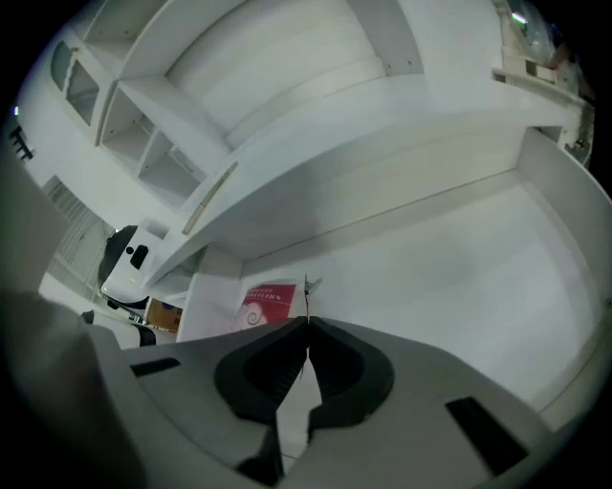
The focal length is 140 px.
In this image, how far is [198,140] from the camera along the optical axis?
365mm

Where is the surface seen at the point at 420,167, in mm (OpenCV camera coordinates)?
(122, -84, 121)

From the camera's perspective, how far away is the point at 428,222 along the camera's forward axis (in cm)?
14.2

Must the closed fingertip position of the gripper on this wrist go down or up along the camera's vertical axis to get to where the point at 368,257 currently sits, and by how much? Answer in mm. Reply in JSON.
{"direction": "up", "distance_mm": 39}

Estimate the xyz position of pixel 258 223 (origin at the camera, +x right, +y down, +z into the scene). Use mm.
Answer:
(-66, -30, 188)

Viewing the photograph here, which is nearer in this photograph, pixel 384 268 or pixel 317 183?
pixel 317 183

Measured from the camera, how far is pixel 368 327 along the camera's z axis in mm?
123

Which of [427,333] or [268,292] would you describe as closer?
[427,333]

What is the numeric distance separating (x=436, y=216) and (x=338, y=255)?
0.133m

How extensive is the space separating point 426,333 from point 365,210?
0.494 ft

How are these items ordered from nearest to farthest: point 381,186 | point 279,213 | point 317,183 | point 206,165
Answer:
point 317,183, point 381,186, point 279,213, point 206,165

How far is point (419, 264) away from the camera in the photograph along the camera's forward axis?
12.9 cm

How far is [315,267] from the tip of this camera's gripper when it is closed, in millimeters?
88

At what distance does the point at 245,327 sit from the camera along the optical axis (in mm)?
150

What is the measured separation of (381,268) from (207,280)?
0.243 meters

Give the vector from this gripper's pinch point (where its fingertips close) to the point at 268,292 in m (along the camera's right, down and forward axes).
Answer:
(-0.043, 0.008, 0.070)

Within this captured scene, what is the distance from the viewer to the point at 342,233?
0.643 ft

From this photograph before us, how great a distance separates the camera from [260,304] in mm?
167

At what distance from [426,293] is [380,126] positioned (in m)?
0.144

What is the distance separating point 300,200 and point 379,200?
9.5 cm

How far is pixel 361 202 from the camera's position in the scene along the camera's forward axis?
165 mm

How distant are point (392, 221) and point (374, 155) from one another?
5.10 inches

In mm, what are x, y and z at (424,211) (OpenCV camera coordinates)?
(147, -43, 150)

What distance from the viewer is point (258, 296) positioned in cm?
17.7

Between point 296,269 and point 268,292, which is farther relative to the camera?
point 296,269

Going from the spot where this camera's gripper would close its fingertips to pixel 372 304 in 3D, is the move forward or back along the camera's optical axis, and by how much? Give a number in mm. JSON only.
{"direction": "forward", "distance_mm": 26}

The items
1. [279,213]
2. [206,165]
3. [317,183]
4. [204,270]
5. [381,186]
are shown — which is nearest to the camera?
[317,183]
